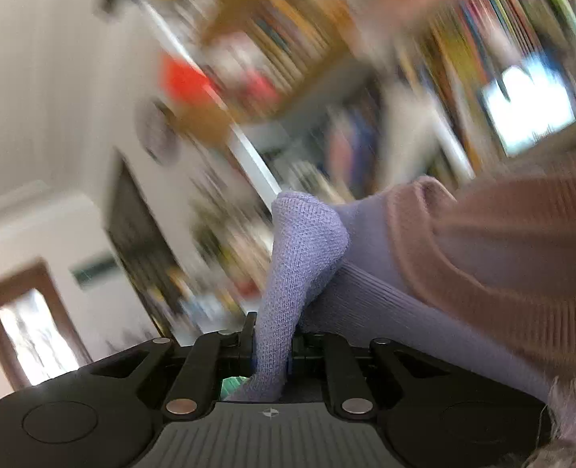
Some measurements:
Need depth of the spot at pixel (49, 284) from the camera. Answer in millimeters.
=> Around 2013 mm.
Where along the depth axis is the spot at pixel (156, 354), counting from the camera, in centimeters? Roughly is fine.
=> Around 7 cm.
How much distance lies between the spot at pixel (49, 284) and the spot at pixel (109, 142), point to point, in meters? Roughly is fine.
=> Around 1.45 m.
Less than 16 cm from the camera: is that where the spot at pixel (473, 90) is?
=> No.
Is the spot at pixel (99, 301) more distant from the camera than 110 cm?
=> Yes.
